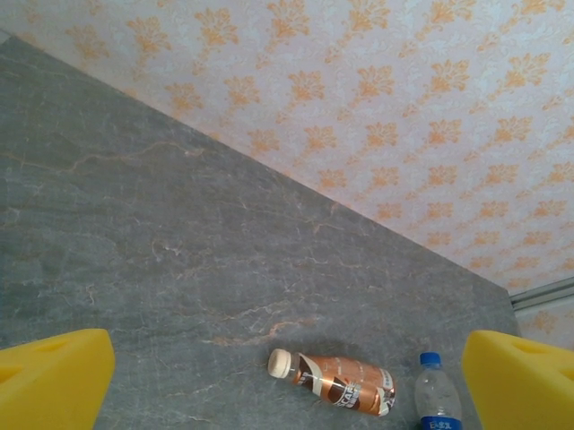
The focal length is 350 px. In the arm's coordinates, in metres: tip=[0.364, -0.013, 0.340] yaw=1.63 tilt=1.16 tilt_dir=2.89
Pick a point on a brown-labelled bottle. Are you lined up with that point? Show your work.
Brown-labelled bottle: at (352, 384)
Where the gripper would land if it went straight down: (86, 427)
Gap right in the image ~ 0.274 m
Gap up in the image ~ 0.052 m
Image right, in the arm's axes = (cos(yaw), sin(yaw)) = (cos(1.63), sin(1.63)) = (-0.059, 0.998)
Image up, in the arm's axes = (-sin(yaw), cos(yaw)) = (-0.998, -0.059)
Move = gap right * image right + gap up * image up = 0.274 * (-0.059, 0.998) + 0.052 * (-0.998, -0.059) = (-0.068, 0.270) m
New position = tip + move = (0.364, -0.013) + (-0.068, 0.270) = (0.296, 0.257) m
Length of the move = sqrt((-0.068)**2 + 0.270**2) = 0.278 m
Lined up (within 0.02 m)? 0.278 >= 0.02, so no
